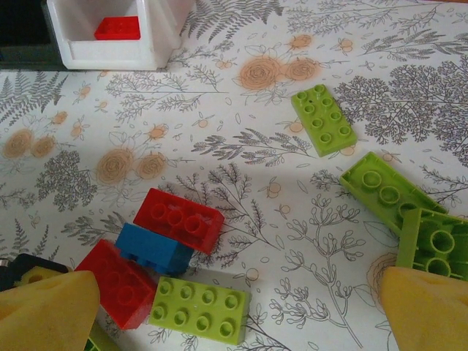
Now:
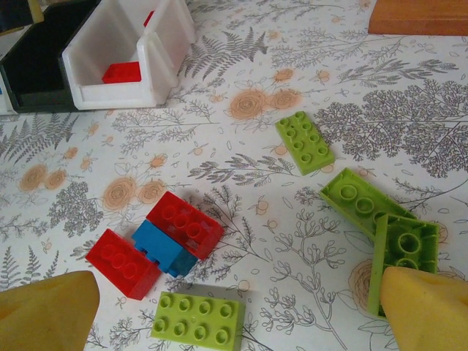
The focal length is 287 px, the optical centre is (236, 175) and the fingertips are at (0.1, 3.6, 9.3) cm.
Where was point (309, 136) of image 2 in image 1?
[330, 113]
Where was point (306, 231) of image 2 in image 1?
[321, 219]
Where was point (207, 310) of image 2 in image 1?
[210, 300]
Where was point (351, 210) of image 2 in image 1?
[373, 198]
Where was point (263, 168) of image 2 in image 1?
[276, 146]
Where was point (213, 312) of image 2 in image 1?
[217, 302]
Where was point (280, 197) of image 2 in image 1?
[294, 180]
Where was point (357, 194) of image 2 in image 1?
[381, 182]
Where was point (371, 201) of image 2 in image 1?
[397, 190]
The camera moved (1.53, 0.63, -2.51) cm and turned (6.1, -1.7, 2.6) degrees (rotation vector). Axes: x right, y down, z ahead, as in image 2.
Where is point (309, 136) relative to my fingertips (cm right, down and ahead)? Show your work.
Same point in image 1: (330, 113)
Lens distortion: small
With the camera's turn undone = (330, 113) rotated by (-6.1, 1.7, -2.6) degrees = (336, 140)
Shift in x = 336 - 309 = 27 px
Pixels from centre = 336 - 236 = 100 px
Depth = (focal length · move right - pixels from centre · move ahead) / shift = (287 · 1.53 - 100 · (-2.51)) / 27 = (439.11 - (-251)) / 27 = 690.11 / 27 = 25.6 cm
Right of the camera = (x - centre x) · depth / focal length = (309 - 236) · 25.6 / 287 = 6.5 cm
Down from the camera = (y - centre y) · depth / focal length = (136 - 175) · 25.6 / 287 = -3.5 cm
Offset = (right, down, depth) - fingertips = (6.5, -3.5, 25.6) - (0.1, 3.6, 9.3) = (6.4, -7.1, 16.3) cm
Between the fingers? no
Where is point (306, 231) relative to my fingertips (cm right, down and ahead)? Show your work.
Same point in image 1: (321, 219)
Lens distortion: small
With the camera's turn undone = (321, 219) rotated by (-6.1, 1.7, -2.6) degrees = (335, 247)
Shift in x = 335 - 306 = 29 px
Pixels from centre = 335 - 236 = 99 px
Depth = (focal length · move right - pixels from centre · move ahead) / shift = (287 · 1.53 - 99 · (-2.51)) / 29 = (439.11 - (-248.49)) / 29 = 687.6 / 29 = 23.7 cm
Right of the camera = (x - centre x) · depth / focal length = (306 - 236) · 23.7 / 287 = 5.8 cm
Down from the camera = (y - centre y) · depth / focal length = (231 - 175) · 23.7 / 287 = 4.6 cm
Offset = (right, down, depth) - fingertips = (5.8, 4.6, 23.7) - (0.1, 3.6, 9.3) = (5.7, 1.0, 14.4) cm
Between the fingers? no
